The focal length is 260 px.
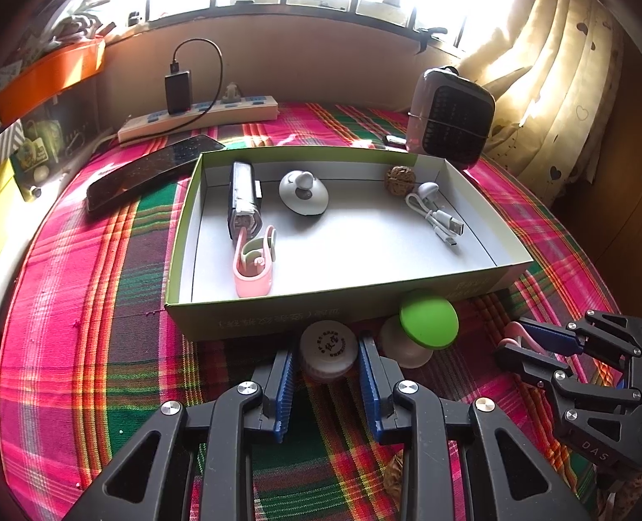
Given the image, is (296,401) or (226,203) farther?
(226,203)

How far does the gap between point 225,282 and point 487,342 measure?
0.173 m

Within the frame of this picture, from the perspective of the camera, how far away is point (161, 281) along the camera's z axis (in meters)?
0.140

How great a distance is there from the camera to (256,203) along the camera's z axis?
6.47 inches

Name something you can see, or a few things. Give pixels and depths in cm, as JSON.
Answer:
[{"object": "pink clip", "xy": [253, 261], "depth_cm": 13.7}, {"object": "black phone", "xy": [150, 173], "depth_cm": 20.2}, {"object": "green-topped knob", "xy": [428, 319], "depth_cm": 11.2}, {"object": "power strip", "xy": [243, 113], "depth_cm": 32.2}, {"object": "green-rimmed shallow box", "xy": [326, 319], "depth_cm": 12.4}, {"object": "white round cap", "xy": [329, 350], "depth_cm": 10.7}]

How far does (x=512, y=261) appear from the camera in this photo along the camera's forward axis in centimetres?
17.0

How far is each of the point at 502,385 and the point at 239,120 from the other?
1.391 feet

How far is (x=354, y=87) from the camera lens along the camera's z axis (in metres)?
0.458

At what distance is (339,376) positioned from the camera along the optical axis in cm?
10.7

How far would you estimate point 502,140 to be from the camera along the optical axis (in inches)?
18.66

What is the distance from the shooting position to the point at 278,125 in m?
0.332

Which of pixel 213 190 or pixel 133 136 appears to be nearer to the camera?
pixel 213 190

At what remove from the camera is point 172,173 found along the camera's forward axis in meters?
0.210

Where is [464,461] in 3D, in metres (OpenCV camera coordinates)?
(0.044, 0.061, 0.051)

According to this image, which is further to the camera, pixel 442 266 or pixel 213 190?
pixel 213 190

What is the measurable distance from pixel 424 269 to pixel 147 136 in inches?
15.48

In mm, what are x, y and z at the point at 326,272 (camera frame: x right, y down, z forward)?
(3, 8, 159)

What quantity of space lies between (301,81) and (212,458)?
567mm
